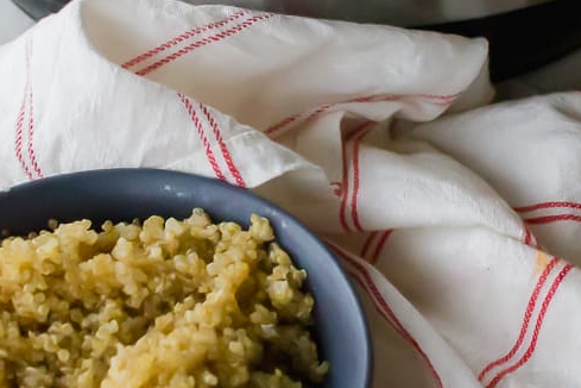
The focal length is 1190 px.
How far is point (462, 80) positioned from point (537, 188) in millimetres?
54

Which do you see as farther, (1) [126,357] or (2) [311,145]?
(2) [311,145]

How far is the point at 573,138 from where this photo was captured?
456mm

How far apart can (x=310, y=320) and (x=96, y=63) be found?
0.12 metres

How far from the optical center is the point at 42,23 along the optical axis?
0.45 meters

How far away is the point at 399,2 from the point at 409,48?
2 centimetres

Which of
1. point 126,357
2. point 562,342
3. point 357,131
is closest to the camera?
point 126,357

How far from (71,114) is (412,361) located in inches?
5.9

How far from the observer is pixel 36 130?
43cm

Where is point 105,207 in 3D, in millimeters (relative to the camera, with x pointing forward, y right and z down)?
(411, -64, 5)

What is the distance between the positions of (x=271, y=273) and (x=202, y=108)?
8 cm

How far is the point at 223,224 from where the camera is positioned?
389mm

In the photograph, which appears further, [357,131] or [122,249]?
[357,131]

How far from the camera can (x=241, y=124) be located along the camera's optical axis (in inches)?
17.5

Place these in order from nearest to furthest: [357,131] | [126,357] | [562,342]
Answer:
[126,357] → [562,342] → [357,131]

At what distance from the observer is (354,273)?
1.42 feet

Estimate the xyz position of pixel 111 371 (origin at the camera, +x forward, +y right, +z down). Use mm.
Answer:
(330, -50, 49)

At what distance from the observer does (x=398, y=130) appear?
49cm

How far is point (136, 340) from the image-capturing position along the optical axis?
14.1 inches

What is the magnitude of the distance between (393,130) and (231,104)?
7 cm

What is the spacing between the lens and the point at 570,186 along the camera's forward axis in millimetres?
443

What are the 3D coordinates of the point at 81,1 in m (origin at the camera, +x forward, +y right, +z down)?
(0.44, -0.08, -0.07)

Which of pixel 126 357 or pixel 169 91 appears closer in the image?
pixel 126 357
